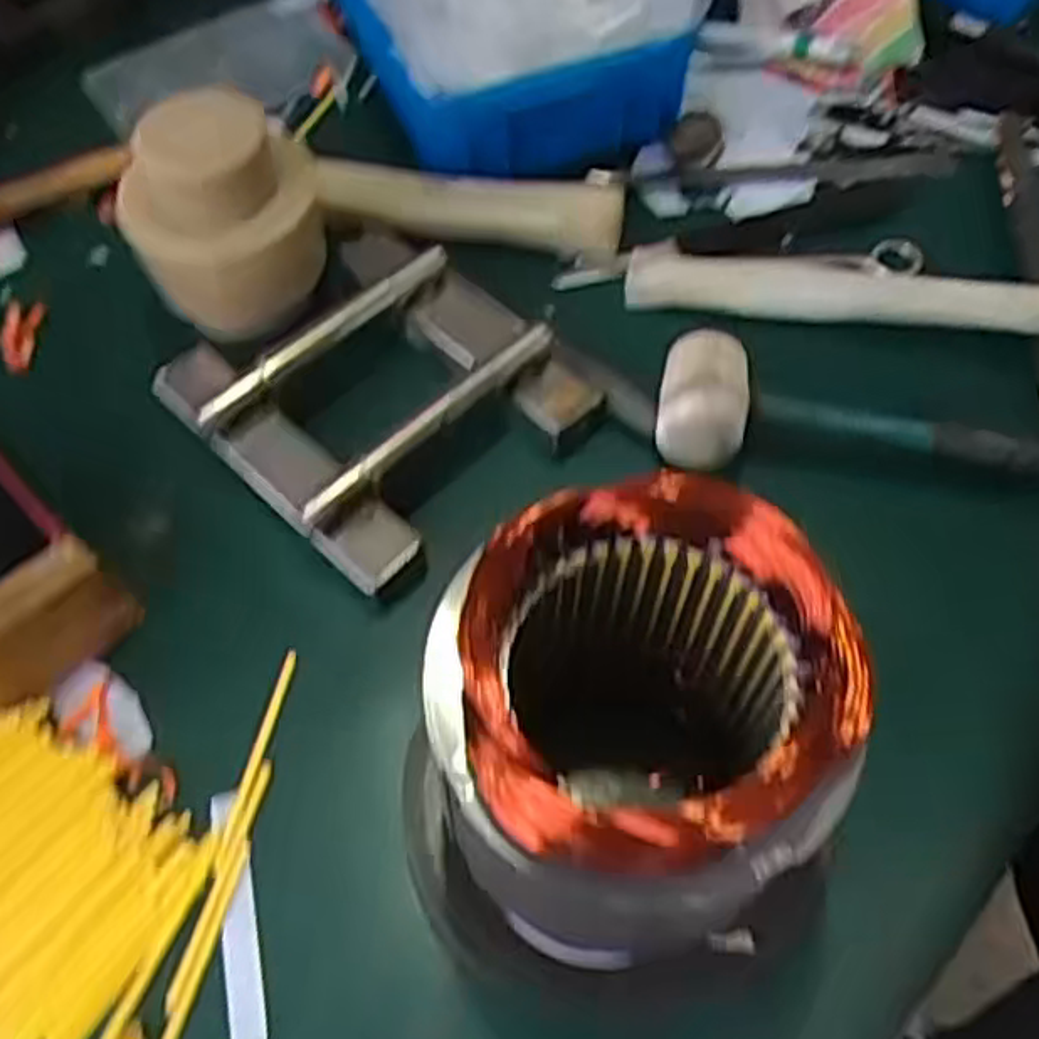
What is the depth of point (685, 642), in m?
0.33
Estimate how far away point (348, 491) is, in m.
0.57
